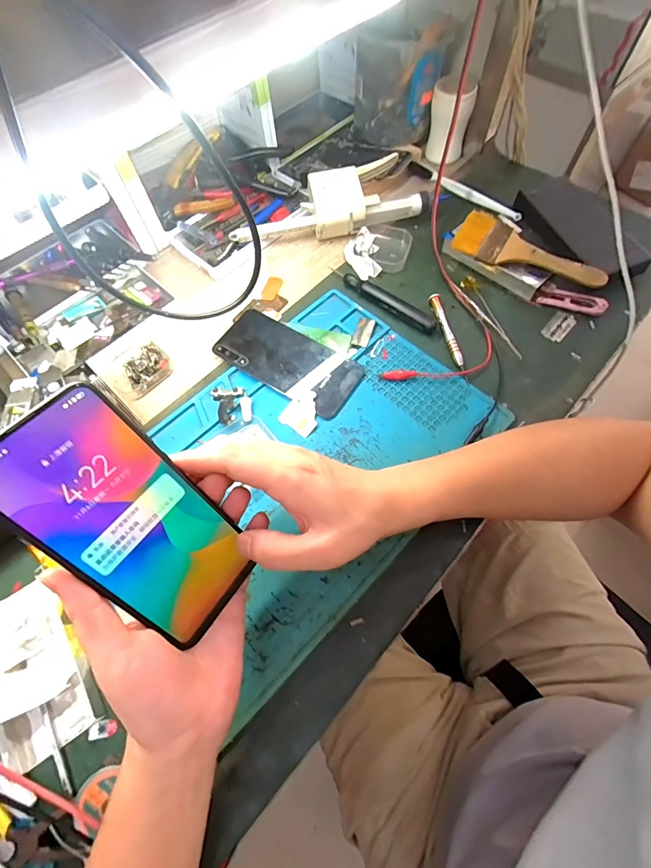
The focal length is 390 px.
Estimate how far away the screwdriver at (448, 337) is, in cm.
42.0
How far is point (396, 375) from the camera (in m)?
0.395
